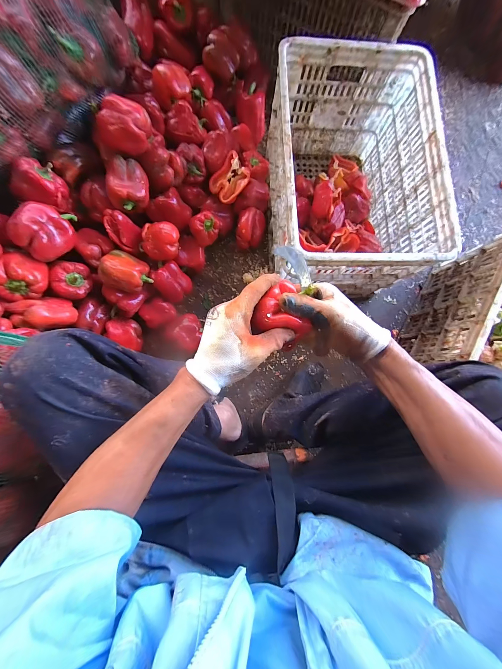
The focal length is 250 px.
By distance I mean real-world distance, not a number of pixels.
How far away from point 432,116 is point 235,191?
457 mm

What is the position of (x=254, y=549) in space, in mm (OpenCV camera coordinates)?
(5, 275, 316)

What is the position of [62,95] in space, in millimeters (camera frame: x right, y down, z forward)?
(-412, -522, 539)

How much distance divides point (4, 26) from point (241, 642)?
2.993 ft

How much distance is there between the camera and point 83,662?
173mm

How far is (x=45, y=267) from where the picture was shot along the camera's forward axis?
55.2 centimetres

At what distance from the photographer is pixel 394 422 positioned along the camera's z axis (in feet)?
1.299

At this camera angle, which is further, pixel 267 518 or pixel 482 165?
pixel 482 165

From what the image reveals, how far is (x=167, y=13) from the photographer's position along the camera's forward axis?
650 millimetres

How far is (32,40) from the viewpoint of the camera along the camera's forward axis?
46.6 cm

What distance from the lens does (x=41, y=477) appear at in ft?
1.246

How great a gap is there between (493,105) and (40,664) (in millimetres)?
1476

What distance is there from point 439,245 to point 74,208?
33.86 inches

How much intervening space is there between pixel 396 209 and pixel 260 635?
81.4cm

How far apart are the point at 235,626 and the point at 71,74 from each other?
917 millimetres

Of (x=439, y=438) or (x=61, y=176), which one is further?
(x=61, y=176)

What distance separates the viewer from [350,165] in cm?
76.4

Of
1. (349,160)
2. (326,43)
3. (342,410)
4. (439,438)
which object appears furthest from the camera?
(349,160)

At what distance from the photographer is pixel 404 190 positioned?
0.613 m

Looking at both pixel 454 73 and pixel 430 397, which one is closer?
pixel 430 397

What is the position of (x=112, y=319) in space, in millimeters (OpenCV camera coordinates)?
(-356, -37, 637)

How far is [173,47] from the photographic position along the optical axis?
2.257 ft

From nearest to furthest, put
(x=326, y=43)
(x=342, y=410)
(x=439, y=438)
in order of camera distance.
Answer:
1. (x=439, y=438)
2. (x=342, y=410)
3. (x=326, y=43)
